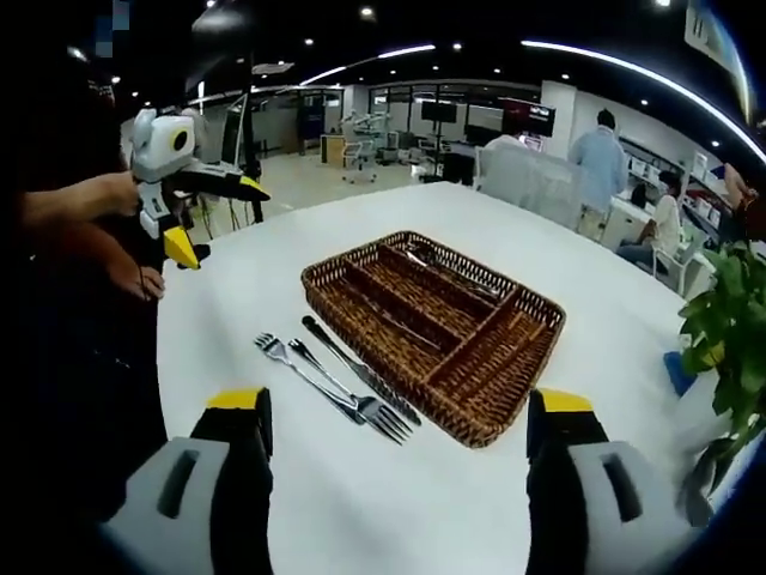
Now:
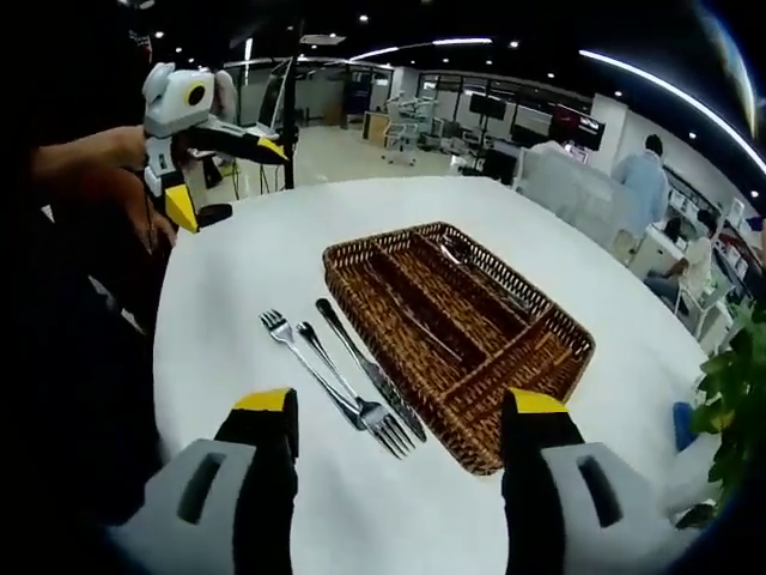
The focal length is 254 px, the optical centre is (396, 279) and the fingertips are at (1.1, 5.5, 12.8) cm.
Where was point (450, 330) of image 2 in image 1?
[424, 323]
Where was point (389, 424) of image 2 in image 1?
[385, 414]
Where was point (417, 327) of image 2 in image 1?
[395, 327]
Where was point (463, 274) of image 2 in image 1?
[431, 274]
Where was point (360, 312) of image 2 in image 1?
[342, 320]
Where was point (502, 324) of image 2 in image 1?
[472, 311]
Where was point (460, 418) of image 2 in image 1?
[448, 399]
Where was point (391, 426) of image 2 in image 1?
[387, 416]
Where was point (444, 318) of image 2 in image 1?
[417, 313]
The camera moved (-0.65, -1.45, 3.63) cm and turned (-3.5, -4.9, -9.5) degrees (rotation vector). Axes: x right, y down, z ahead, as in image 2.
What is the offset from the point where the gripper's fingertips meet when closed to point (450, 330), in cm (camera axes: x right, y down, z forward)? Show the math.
Same point in image 1: (424, 323)
Lens distortion: small
Corrected for the turn = (424, 323) rotated by (3.5, 4.9, 9.5) degrees = (439, 313)
Shift in y = 313 − 330 = -17 px
Pixels from centre = 313 − 279 = 34 px
Depth = (focal length × move down − pixels from centre × move ahead) ÷ shift = (254 × (-1.45) − 34 × 3.63) ÷ (-17) = (-368.3 − 123.42) ÷ (-17) = -491.72 ÷ (-17) = 28.9 cm
Right of the camera ≈ 6.4 cm
Down from the camera ≈ 6.0 cm
Offset = (right, down, depth) − fingertips = (6.4, 6.0, 28.9) − (1.1, 5.5, 12.8) = (5.3, 0.5, 16.1) cm
Between the fingers? no
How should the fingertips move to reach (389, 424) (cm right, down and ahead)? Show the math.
Same point in image 1: (385, 414)
Lens distortion: too large to triangulate
Depth by eye ≈ 22.5 cm
Right of the camera ≈ -0.7 cm
Down from the camera ≈ 14.7 cm
Offset = (right, down, depth) − fingertips = (-0.7, 14.7, 22.5) − (1.1, 5.5, 12.8) = (-1.8, 9.2, 9.7) cm
Between the fingers? no
